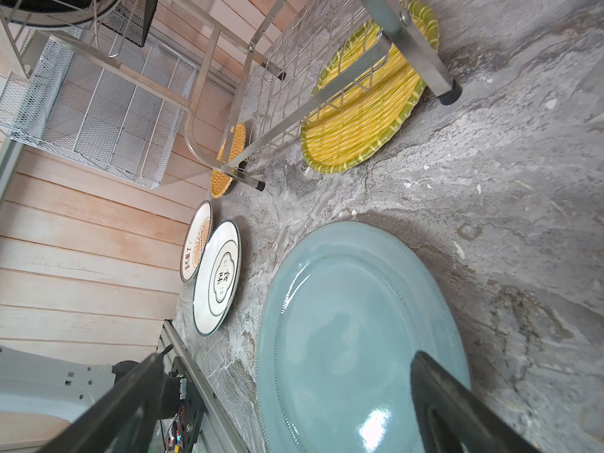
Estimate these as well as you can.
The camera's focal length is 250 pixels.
From the lens, the spot at [127, 120] is about 58.8 cm away.
The camera sees the spot at [577, 373] at a depth of 13.1 cm.
The depth of the spot at [384, 295] is 21.0 cm.
The spot at [136, 21] is at a depth of 55.5 cm.
The 3D distance between the spot at [281, 24] and the spot at [384, 295] comes to 65.0 cm.
The spot at [392, 308] has a depth from the camera of 20.2 cm.
Taking depth into account, the spot at [127, 120] and the spot at [39, 310] are 47.9 cm apart.
Measured from the camera, the spot at [39, 310] is 57.4 cm away.
